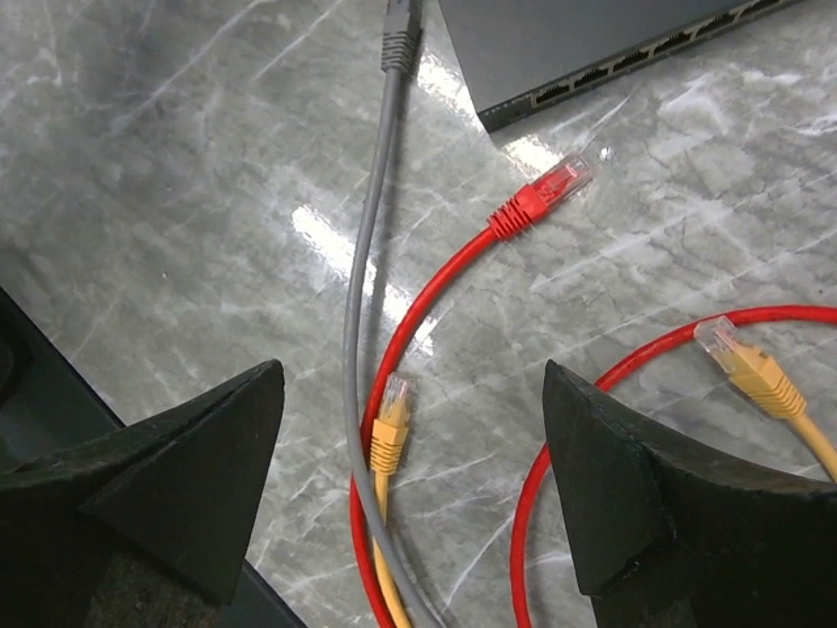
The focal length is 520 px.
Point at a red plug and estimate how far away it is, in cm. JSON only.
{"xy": [530, 206], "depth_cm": 20.0}
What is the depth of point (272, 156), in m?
0.24
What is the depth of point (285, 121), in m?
0.24
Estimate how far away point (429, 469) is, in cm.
22.8
